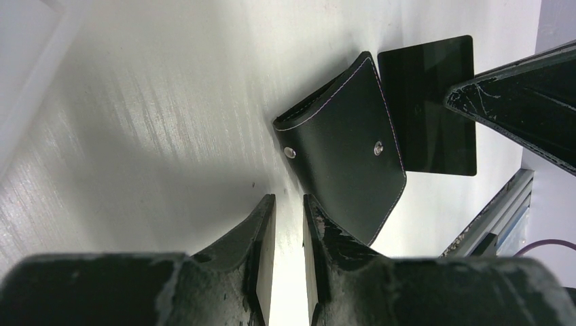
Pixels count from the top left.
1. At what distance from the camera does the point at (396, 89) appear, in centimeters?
Approximately 18.5 cm.
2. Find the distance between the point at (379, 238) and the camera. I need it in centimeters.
I'd say 22.7 cm.
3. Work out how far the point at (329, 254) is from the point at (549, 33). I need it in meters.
About 0.563 m.
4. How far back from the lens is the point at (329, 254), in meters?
0.074 m, roughly.
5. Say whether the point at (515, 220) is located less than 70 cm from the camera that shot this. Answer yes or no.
Yes
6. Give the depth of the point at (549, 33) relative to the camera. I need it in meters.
It's 0.435 m away.
